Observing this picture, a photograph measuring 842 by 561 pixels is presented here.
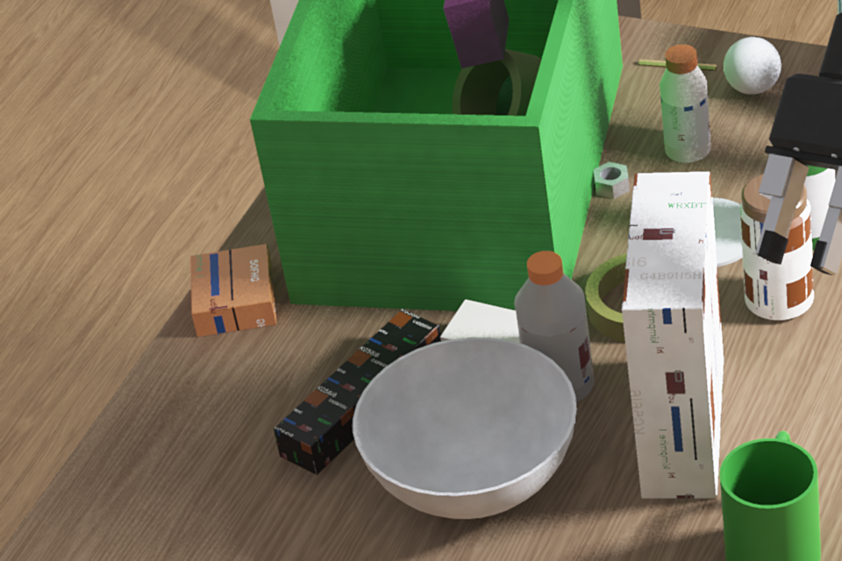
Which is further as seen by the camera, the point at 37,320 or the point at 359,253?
the point at 37,320

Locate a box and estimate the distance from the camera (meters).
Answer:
(342,392), 2.170 meters

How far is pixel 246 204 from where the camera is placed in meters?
3.737

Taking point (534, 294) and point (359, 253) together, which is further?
point (359, 253)

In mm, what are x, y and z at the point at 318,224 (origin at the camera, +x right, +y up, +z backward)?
(-93, 51, -2248)

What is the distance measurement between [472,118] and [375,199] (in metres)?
0.131

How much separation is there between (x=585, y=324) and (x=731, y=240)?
23.5 centimetres

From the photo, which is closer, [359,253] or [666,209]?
[666,209]

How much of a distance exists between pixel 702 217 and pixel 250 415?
0.469 meters

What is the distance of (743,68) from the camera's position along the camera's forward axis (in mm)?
2435

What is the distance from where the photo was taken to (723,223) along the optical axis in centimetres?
232.3

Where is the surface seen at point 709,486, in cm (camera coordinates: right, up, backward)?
(24.1, -17.2, -205.7)

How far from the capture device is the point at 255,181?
3.777 meters

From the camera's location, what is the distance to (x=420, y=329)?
7.281 feet

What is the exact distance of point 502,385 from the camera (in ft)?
7.057

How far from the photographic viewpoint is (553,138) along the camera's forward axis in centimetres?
218.7

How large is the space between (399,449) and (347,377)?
93mm

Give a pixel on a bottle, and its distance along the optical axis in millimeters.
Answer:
(556, 319), 2108 millimeters

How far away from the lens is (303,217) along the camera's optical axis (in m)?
2.246
